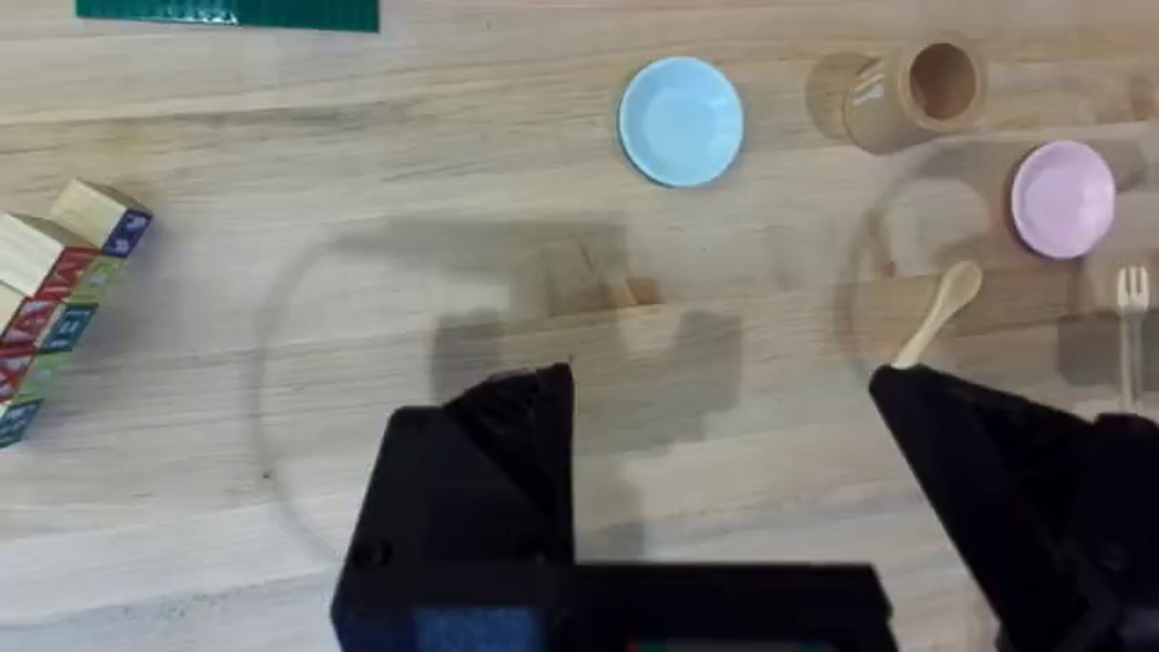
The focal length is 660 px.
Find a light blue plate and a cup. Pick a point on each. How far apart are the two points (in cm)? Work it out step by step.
Light blue plate: at (683, 124), depth ~ 41.6 cm
Cup: at (915, 91), depth ~ 41.6 cm
Offset across the image ~ 14.8 cm
Depth offset = 41.6 - 41.6 = 0.0 cm
Straight-line distance = sqrt(offset across the image**2 + depth offset**2) = sqrt(14.8**2 + 0.0**2) = 14.8 cm
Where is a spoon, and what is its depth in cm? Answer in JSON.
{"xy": [935, 310], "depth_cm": 44.7}
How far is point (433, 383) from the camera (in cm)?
40.5
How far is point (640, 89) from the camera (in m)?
0.41
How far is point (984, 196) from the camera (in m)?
0.45
